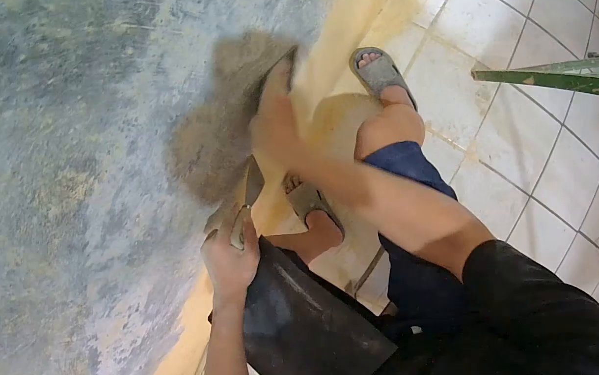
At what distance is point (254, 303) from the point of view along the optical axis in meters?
0.47

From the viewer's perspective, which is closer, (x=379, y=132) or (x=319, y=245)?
(x=379, y=132)

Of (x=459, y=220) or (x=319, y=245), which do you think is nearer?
(x=459, y=220)

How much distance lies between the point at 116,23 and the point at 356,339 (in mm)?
483

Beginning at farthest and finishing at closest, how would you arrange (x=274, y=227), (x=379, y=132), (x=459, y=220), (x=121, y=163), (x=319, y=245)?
(x=274, y=227) → (x=319, y=245) → (x=379, y=132) → (x=459, y=220) → (x=121, y=163)

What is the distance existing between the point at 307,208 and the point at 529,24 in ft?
3.47

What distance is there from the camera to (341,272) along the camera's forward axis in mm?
1013

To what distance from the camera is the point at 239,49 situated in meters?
0.34

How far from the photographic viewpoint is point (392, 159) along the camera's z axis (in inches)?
16.18

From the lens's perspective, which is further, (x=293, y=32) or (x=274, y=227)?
(x=274, y=227)

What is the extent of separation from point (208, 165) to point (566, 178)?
1157mm

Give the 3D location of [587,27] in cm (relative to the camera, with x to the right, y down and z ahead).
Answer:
(114.0, -66.8, 65.7)

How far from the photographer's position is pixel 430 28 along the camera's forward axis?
852mm

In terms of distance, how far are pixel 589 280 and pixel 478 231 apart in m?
1.12

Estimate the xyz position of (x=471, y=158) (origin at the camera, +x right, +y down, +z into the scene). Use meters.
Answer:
(0.557, -0.096, 0.870)

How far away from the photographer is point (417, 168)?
0.41 meters

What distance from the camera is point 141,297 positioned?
0.42 metres

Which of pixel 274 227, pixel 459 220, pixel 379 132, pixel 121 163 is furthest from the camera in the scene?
pixel 274 227

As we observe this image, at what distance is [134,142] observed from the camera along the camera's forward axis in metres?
0.26

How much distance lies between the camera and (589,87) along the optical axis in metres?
0.34

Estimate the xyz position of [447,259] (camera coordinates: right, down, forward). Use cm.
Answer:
(17.7, 8.8, 32.8)

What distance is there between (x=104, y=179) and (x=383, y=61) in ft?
2.58

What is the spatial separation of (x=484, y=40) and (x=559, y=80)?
0.48 m
